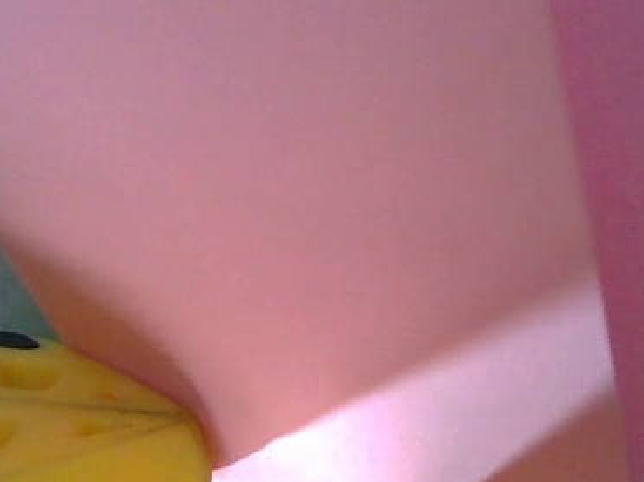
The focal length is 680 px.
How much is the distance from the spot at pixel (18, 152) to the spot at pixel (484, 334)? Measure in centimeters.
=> Roughly 8.6 centimeters.
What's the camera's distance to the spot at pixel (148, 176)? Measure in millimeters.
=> Roughly 100 millimeters.
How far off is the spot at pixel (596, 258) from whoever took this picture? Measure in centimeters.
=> Roughly 6.4 centimeters.
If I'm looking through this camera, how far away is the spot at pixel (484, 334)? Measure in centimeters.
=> Roughly 7.3 centimeters.
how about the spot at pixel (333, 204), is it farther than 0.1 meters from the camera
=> Nope.
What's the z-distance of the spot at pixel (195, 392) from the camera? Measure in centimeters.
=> Roughly 10.7 centimeters.
